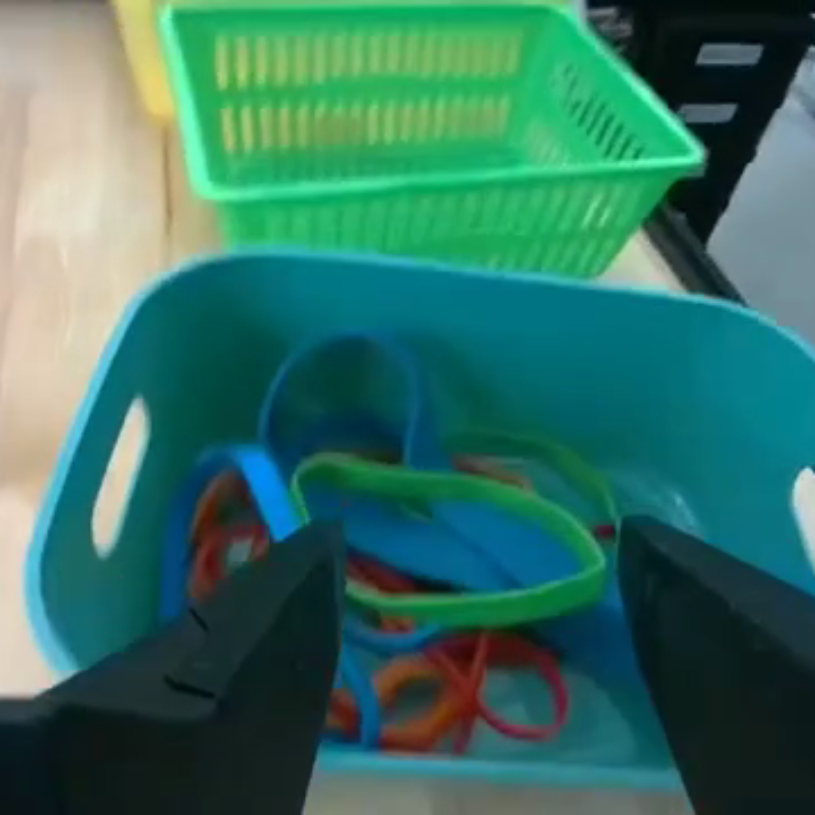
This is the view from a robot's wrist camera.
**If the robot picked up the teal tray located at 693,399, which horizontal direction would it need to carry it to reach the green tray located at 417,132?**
left

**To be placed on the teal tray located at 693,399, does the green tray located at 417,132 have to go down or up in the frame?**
down

